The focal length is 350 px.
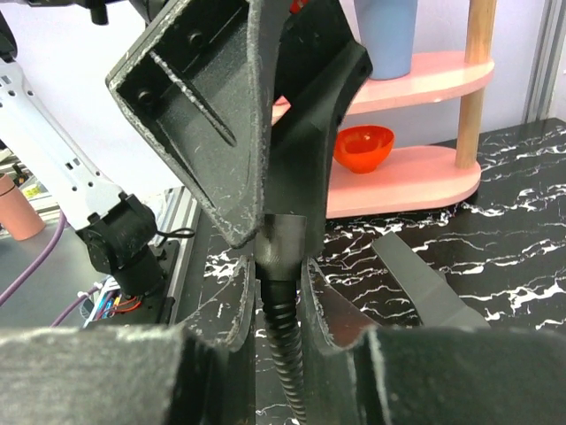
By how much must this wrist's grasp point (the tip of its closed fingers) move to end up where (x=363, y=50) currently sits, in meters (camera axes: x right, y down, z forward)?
(0.043, -0.108, 0.035)

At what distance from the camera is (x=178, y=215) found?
680 mm

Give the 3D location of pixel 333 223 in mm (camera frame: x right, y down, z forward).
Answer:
(77, 12, 564)

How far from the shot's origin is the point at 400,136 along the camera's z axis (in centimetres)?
71.9

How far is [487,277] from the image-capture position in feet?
1.368

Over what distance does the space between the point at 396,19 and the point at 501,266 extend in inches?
13.11

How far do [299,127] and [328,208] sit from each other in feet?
1.234

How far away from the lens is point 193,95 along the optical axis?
0.128 metres

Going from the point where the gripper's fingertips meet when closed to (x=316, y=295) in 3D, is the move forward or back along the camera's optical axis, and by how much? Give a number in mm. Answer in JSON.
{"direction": "back", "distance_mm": 52}

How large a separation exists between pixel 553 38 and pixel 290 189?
727 mm

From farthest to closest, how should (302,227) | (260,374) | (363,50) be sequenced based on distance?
(363,50), (302,227), (260,374)

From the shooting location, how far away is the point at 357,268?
0.473 m

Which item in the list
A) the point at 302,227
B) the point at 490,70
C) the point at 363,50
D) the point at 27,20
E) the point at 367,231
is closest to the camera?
the point at 302,227

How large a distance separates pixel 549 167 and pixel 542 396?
68.1cm

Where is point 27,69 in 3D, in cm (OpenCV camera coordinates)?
(-47.6, -27.0, 63.0)

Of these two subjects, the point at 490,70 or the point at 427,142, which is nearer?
the point at 490,70

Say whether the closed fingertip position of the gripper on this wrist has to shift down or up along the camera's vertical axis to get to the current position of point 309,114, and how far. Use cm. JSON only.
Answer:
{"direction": "up", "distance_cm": 7.3}

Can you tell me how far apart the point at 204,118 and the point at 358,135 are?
1.747 feet

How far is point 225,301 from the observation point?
95 mm

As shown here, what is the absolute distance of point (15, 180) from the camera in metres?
0.969

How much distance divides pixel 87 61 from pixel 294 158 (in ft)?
2.080

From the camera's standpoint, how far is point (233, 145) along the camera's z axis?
0.123 meters

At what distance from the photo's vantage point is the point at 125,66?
0.133 meters

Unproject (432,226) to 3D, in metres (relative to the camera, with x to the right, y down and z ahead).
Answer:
(0.216, 0.015, 0.510)

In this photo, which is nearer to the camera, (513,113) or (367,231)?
(367,231)

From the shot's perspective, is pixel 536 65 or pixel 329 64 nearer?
pixel 329 64

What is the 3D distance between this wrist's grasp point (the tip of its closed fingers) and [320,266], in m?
0.351
